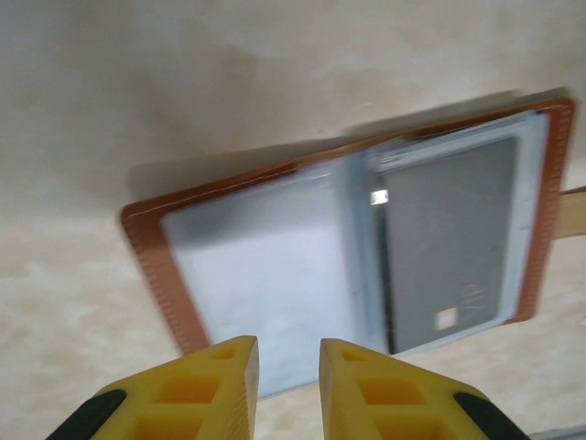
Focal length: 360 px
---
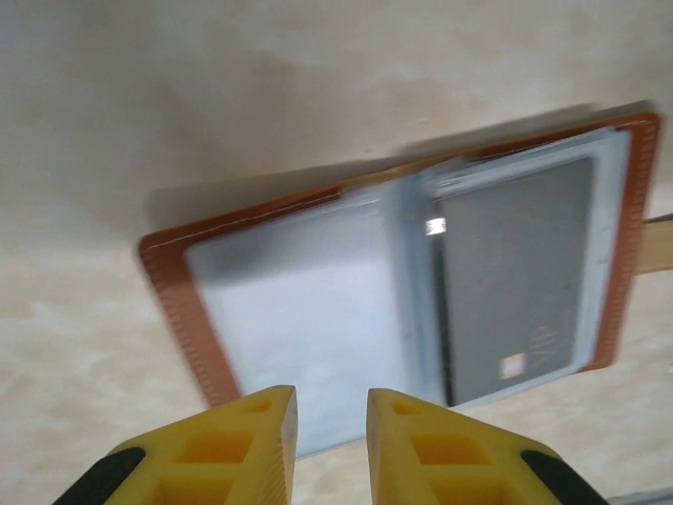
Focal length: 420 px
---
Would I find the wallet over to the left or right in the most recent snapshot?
right
